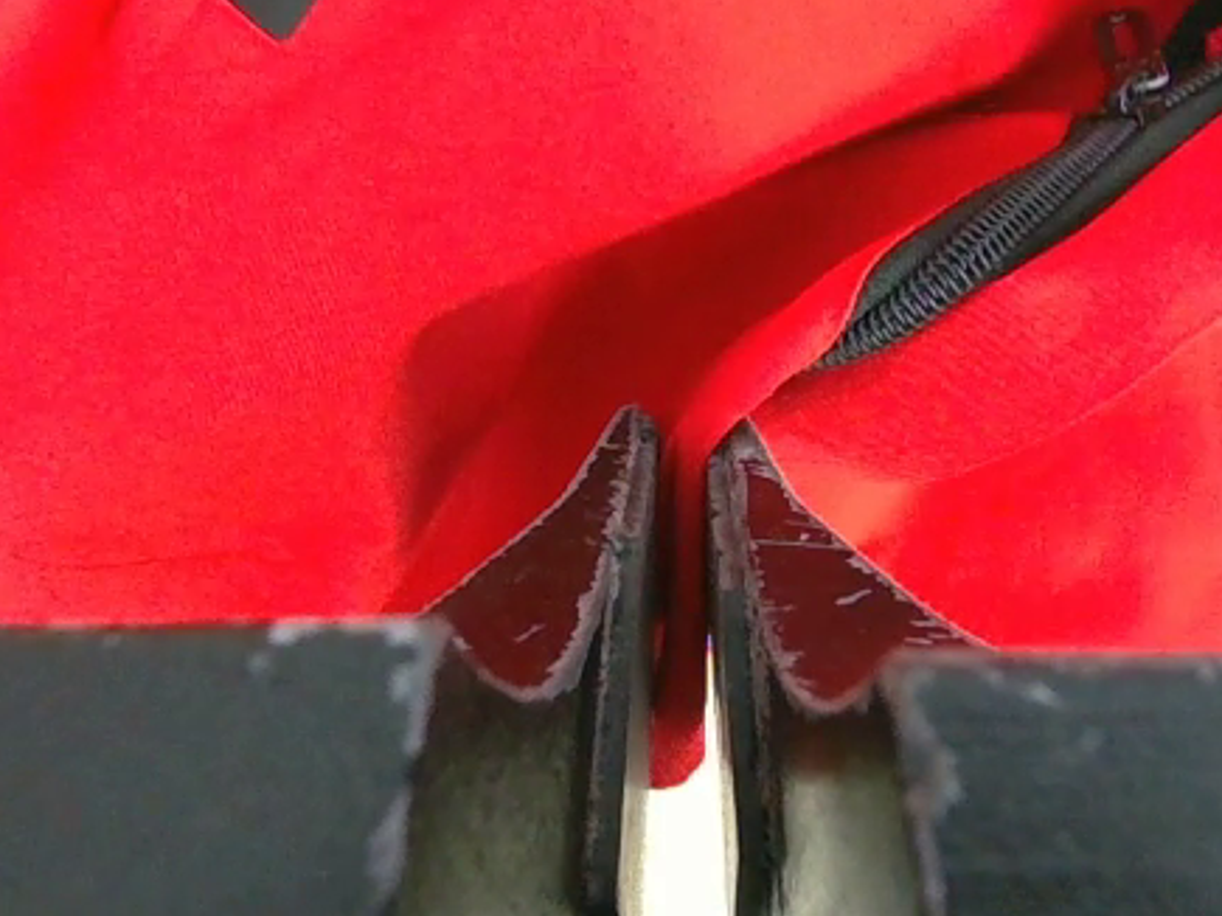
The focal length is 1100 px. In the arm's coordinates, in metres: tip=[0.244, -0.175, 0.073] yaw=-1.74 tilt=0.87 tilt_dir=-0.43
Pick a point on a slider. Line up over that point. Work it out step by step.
Slider: pixel (1133, 57)
Spot straight below the gripper: (687, 440)
Gap right in the picture ~ 0.077 m
Gap up in the picture ~ 0.056 m
Picture right, in the arm's axes = (cos(yaw), sin(yaw)) = (cos(-1.74), sin(-1.74)) = (-0.168, -0.986)
Picture up, in the arm's axes = (-sin(yaw), cos(yaw)) = (0.986, -0.168)
Move = gap right * picture right + gap up * picture up = 0.077 * (-0.168, -0.986) + 0.056 * (0.986, -0.168) = (0.042, -0.085) m
New position = tip + move = (0.244, -0.175) + (0.042, -0.085) = (0.286, -0.260) m
Length of the move = sqrt(0.042**2 + (-0.085)**2) = 0.095 m
Lined up already (within 0.02 m)? 0.095 >= 0.02, so no
